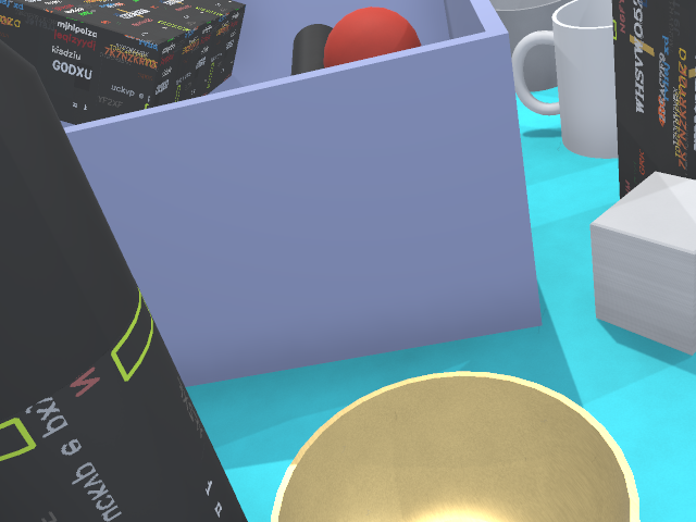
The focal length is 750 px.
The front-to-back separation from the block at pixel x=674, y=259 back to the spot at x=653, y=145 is 80 mm.
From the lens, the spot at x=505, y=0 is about 714 mm away.
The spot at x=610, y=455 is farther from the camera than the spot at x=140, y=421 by 41 mm.
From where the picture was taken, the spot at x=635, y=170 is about 473 mm away.
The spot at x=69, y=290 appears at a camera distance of 214 mm.
